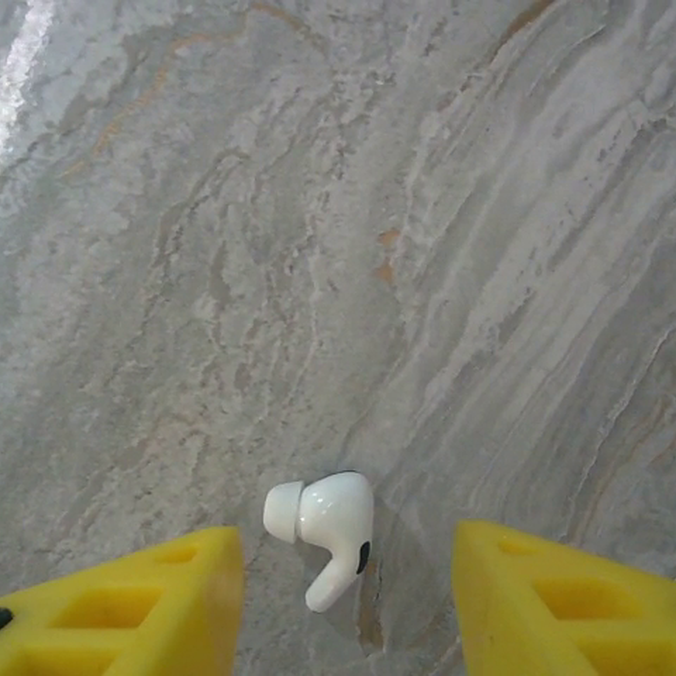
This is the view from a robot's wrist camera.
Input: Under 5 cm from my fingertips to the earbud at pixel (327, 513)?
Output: yes
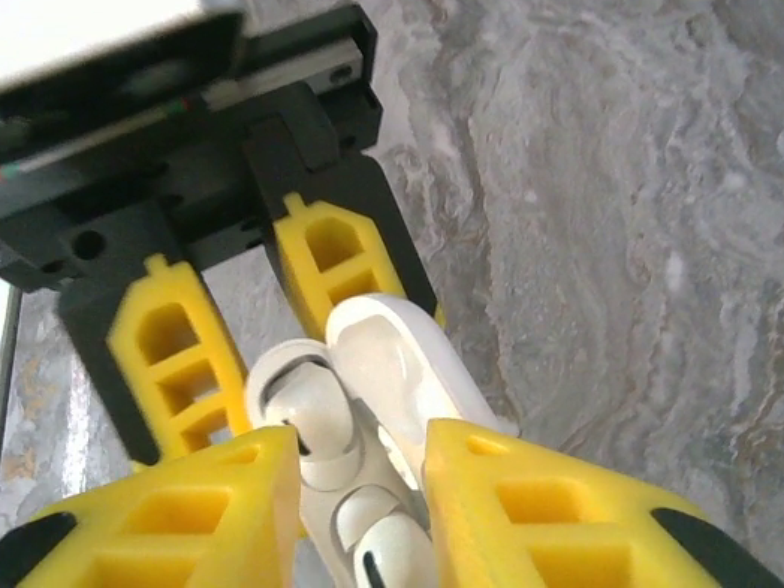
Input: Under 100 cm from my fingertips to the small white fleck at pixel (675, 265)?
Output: yes
